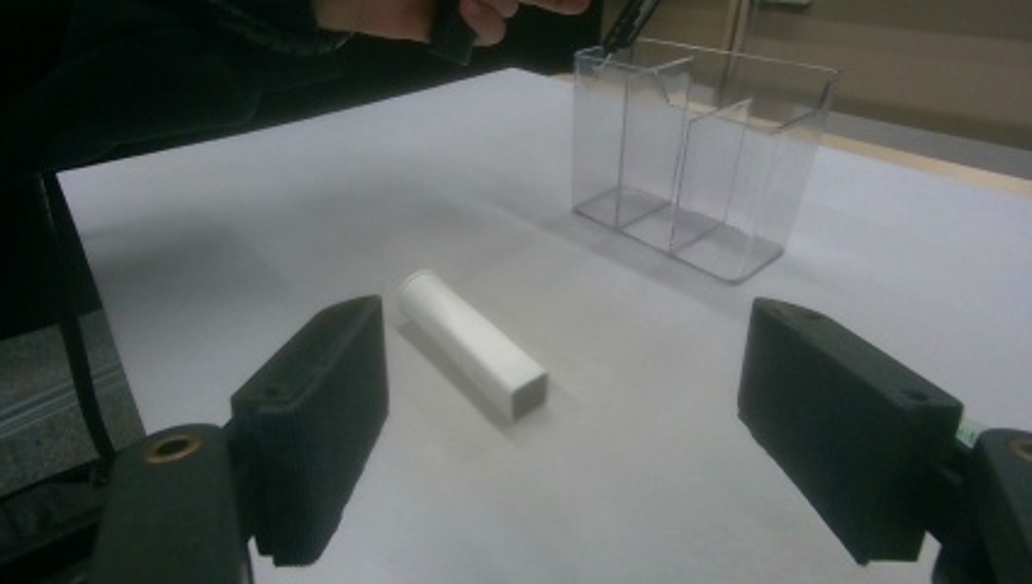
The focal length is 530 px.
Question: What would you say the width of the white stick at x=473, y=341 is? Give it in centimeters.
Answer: 2.4 centimeters.

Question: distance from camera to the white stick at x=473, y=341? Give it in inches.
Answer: 8.9 inches.

